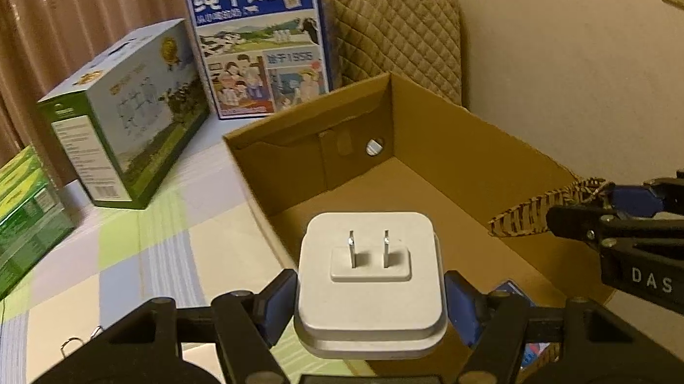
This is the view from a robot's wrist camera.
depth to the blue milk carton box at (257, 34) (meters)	0.52
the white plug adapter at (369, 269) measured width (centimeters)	5
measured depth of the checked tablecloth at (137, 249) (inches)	16
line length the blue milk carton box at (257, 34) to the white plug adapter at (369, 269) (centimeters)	51
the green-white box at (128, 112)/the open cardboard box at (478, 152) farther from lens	green-white box
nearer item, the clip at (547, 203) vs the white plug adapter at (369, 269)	white plug adapter
